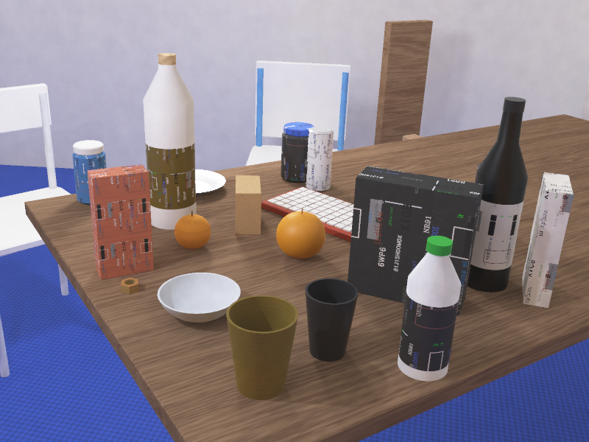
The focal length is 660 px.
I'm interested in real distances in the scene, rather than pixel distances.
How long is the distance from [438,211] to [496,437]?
1.32 meters

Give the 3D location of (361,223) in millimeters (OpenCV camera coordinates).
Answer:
(100, 4, 983)

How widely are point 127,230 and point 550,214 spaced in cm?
63.3

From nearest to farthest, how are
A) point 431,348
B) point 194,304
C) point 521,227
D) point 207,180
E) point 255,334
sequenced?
point 255,334 < point 431,348 < point 194,304 < point 521,227 < point 207,180

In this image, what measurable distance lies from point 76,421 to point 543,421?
1.45m

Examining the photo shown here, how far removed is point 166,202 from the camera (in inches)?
47.11

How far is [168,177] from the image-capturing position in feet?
3.86

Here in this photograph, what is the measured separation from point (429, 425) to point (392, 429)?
0.398 feet

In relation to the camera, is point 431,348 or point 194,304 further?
point 194,304

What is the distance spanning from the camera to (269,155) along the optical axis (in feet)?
9.68

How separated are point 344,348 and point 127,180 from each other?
41.0 centimetres

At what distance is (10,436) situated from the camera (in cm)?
192.1

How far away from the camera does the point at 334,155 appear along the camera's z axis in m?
1.67

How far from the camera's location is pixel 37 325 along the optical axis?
8.064 ft

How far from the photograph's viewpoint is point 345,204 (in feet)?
4.33

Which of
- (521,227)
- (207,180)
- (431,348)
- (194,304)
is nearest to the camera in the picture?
(431,348)

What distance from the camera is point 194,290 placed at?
39.00 inches

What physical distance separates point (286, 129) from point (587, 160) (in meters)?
0.82

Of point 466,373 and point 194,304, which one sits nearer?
point 466,373

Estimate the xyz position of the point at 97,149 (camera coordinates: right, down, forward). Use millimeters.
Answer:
(-380, -137, 1272)

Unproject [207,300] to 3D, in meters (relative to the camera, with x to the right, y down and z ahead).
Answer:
(-0.129, 0.119, 0.981)

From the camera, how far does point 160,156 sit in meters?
1.16
